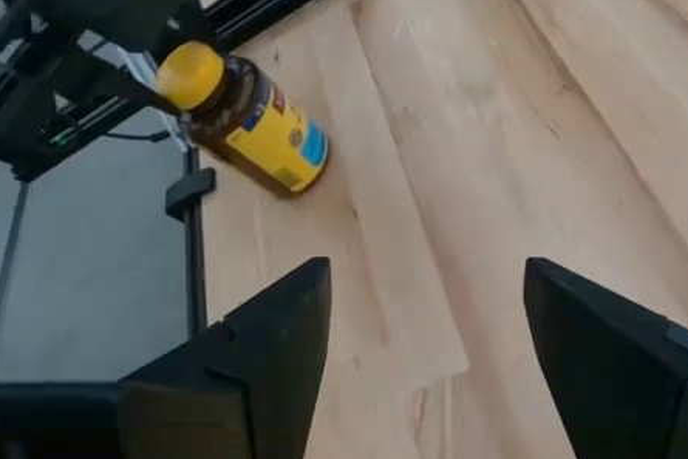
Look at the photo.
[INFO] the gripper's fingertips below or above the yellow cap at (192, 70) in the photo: below
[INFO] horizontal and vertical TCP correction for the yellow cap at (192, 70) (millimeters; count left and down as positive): [139, -13]
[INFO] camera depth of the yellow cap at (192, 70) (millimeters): 334
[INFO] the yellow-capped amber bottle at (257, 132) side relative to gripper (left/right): left
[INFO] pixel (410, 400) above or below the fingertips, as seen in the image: below
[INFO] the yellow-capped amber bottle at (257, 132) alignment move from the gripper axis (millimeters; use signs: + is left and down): [104, 33]
